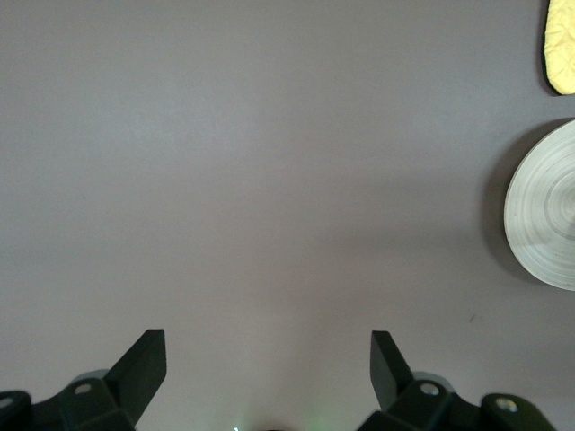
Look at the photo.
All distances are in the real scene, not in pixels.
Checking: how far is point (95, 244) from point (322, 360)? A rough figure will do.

About 48 cm

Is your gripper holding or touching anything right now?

No, nothing.

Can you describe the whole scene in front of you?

I see a plain, smooth greyish surface that is mostly empty. At the right edge there is a pale round disc with concentric rings, and in the top right corner part of a yellow, quilted-looking item, both cut off by the frame. Two black gripper fingers show at the bottom.

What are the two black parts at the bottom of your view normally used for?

They are gripper fingers, used for grasping and holding objects.

